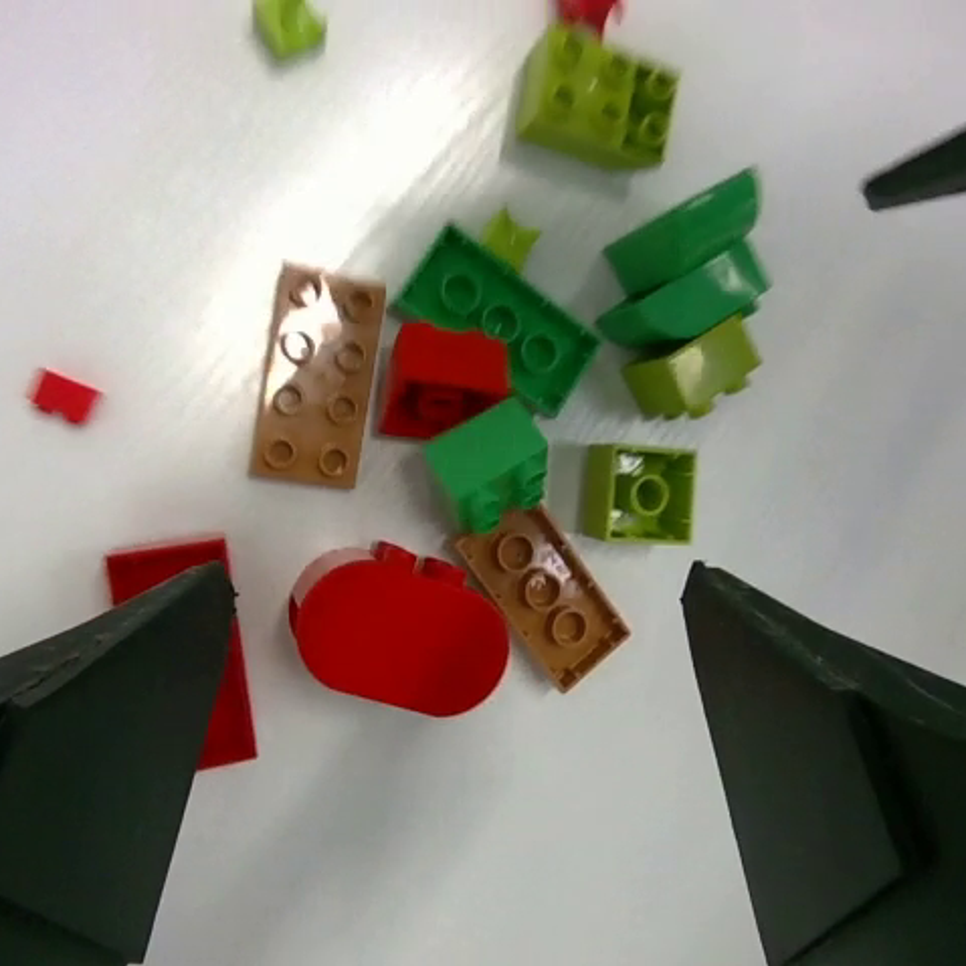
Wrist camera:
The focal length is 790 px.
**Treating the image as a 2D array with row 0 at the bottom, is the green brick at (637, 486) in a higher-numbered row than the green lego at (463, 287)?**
No

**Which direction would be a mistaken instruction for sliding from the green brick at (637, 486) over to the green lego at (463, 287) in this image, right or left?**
Right

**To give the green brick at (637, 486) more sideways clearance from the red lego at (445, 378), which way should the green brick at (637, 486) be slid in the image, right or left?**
Right

